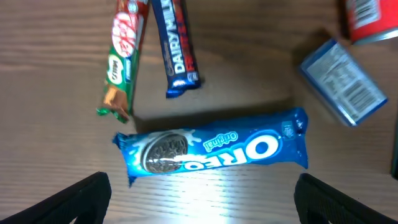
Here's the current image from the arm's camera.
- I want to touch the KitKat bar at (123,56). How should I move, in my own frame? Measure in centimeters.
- 7.7 cm to the left, 3.4 cm up, 13.6 cm forward
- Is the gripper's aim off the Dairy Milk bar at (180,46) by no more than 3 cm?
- No
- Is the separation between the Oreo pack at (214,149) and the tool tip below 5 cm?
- No
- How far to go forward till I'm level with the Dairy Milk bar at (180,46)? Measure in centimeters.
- Around 13.5 cm
